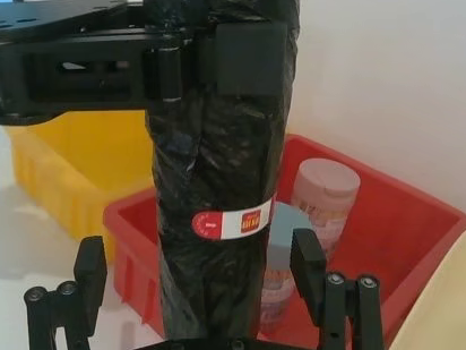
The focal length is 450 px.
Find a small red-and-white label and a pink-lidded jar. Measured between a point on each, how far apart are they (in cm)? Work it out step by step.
Small red-and-white label: at (232, 220), depth: about 13.5 cm
Pink-lidded jar: at (321, 197), depth: about 34.2 cm
Offset in the image plane: about 9.3 cm
Depth offset = 34.2 - 13.5 = 20.7 cm
Total distance = sqrt(offset in the image plane^2 + depth offset^2) = sqrt(9.3^2 + 20.7^2) = 22.7 cm
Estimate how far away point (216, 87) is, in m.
0.116
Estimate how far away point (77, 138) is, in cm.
47.3
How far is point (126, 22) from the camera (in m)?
0.142
